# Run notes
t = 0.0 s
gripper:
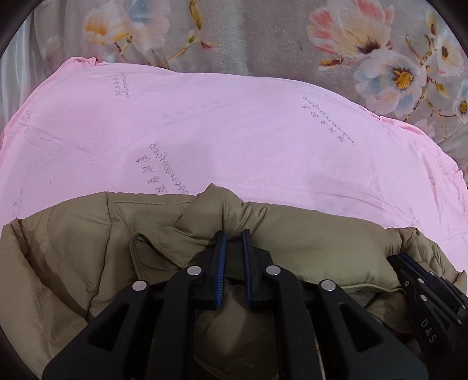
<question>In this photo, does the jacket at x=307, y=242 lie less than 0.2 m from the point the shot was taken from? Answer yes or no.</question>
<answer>yes</answer>
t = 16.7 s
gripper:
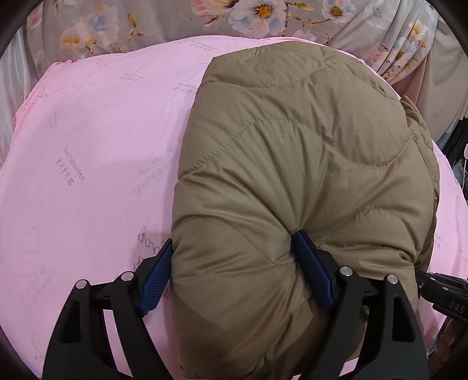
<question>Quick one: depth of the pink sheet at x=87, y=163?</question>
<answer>0.173 m</answer>
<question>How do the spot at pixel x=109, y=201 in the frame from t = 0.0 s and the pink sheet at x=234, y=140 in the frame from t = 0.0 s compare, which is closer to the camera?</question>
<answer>the spot at pixel x=109, y=201 in the frame from t = 0.0 s</answer>
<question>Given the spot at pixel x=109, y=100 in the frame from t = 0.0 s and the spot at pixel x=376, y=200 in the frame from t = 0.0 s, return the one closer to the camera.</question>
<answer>the spot at pixel x=376, y=200 in the frame from t = 0.0 s</answer>
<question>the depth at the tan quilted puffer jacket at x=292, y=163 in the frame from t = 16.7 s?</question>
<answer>0.102 m</answer>
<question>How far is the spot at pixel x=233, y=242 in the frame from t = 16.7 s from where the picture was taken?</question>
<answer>0.088 m</answer>
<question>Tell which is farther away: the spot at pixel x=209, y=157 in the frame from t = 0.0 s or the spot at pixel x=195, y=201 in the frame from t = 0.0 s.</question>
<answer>the spot at pixel x=209, y=157 in the frame from t = 0.0 s</answer>
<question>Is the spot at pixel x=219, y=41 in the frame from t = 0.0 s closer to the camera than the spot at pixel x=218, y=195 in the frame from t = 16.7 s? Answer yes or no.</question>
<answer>no</answer>
